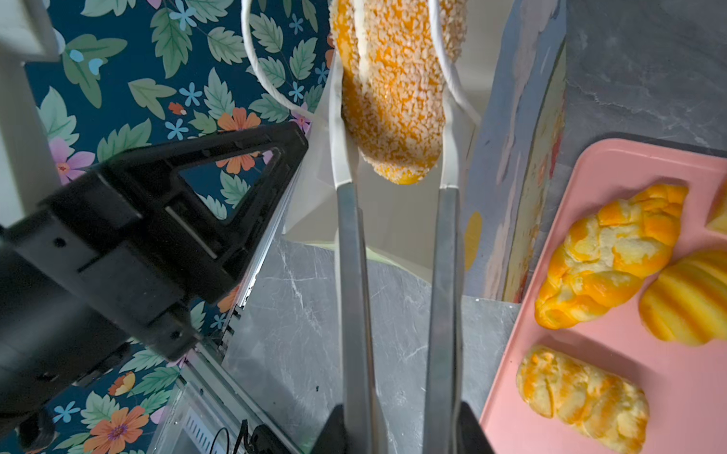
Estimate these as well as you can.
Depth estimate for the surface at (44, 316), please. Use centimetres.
13.0 cm.
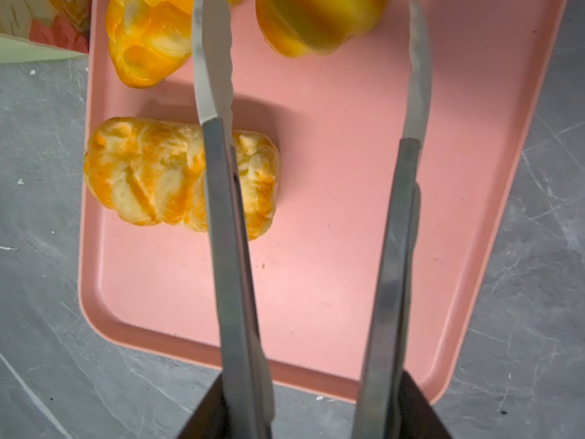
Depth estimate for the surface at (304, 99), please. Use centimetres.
21.7 cm.
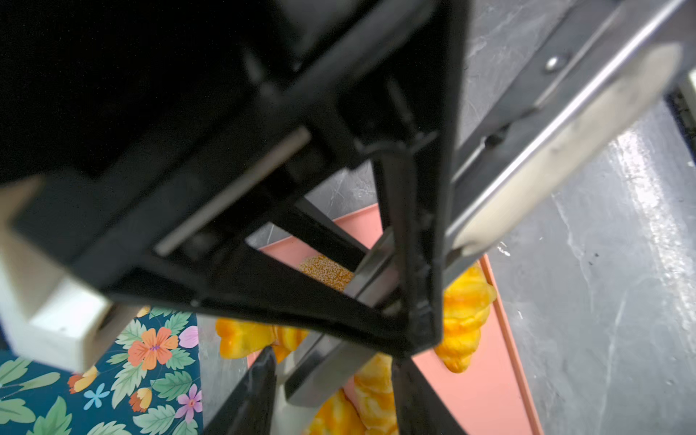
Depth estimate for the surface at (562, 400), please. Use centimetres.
20.1 cm.
